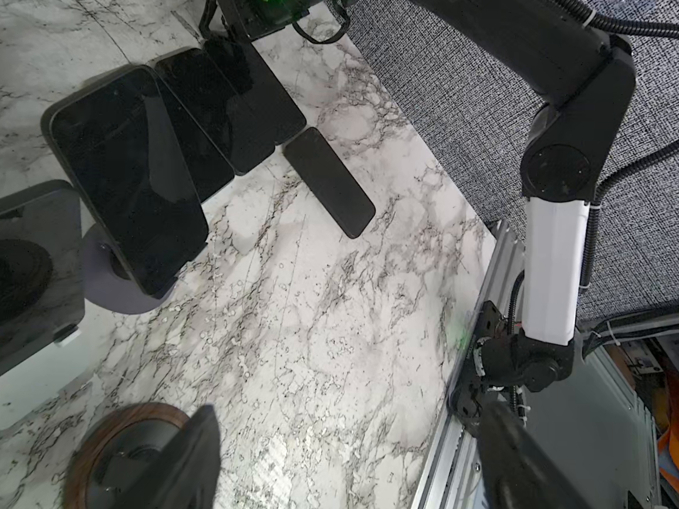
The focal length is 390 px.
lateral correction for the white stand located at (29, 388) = Left: 21.6 centimeters.
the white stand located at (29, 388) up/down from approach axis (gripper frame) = Down: 14.0 centimeters.
